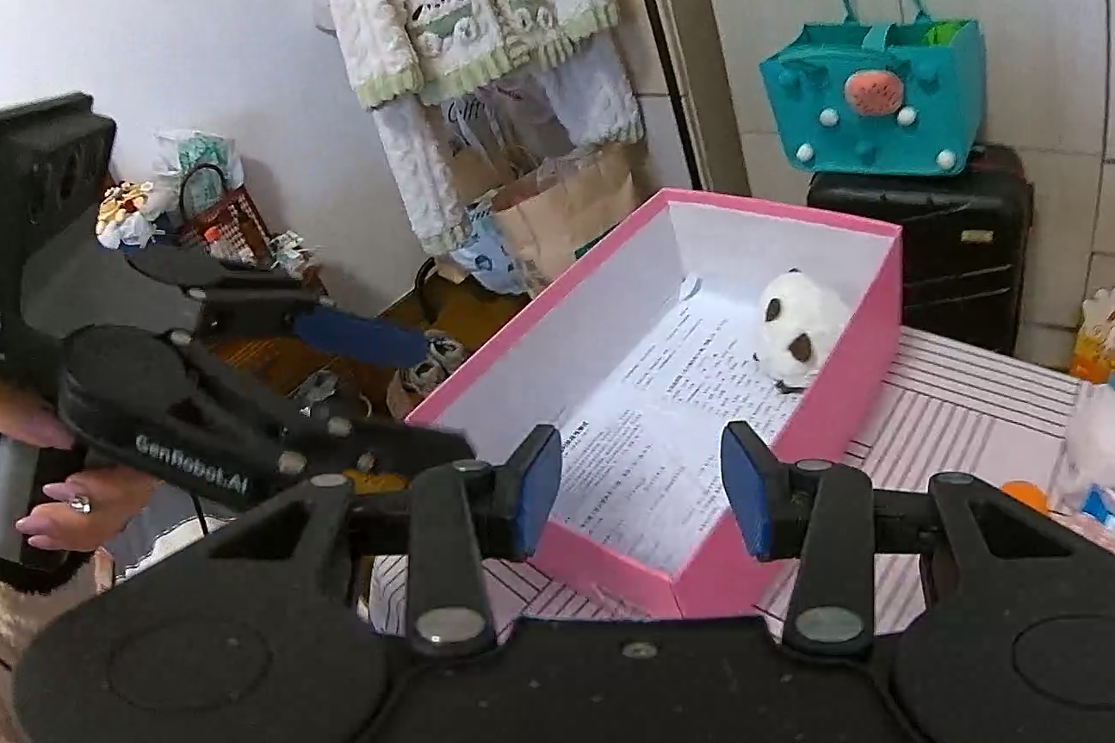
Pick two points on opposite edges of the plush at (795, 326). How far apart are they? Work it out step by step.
True size ≈ 7.7 cm
Endpoints: (770, 379), (817, 280)
Size in the image = √((817 − 770)² + (379 − 280)²) = 110 px
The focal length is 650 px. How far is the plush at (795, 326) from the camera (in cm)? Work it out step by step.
Distance = focal length × true size ÷ size in the image = 650 × 7.7 ÷ 110 = 45.5 cm
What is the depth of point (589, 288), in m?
0.48
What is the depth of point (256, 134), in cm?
141.6
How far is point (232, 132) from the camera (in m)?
1.36
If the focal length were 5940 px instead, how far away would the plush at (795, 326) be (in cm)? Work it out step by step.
Distance = focal length × true size ÷ size in the image = 5940 × 7.7 ÷ 110 = 415.8 cm
